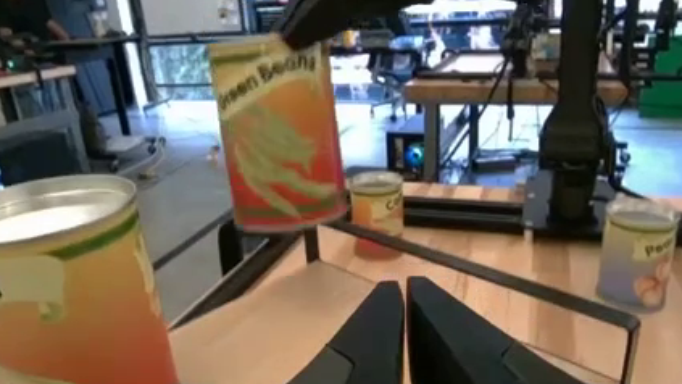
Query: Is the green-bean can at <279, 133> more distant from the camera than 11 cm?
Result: yep
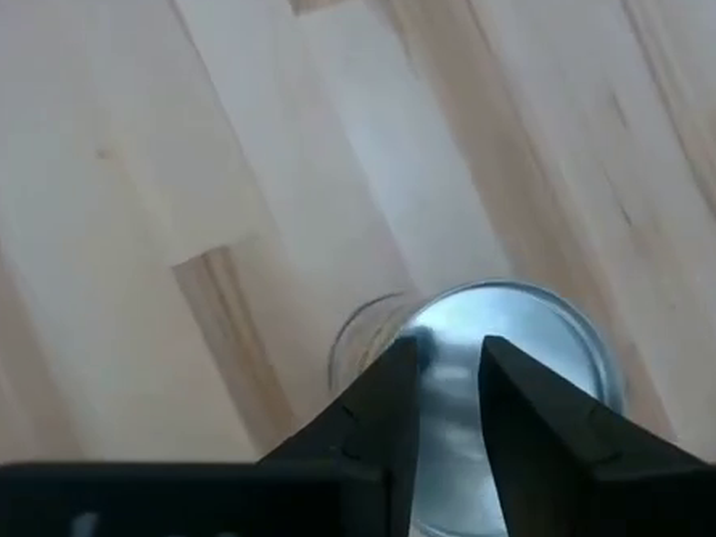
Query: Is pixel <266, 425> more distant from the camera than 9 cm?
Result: yep
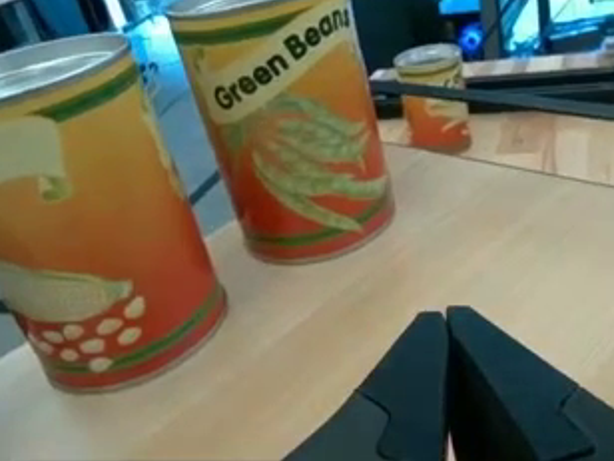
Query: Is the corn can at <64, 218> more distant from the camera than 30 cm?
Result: nope
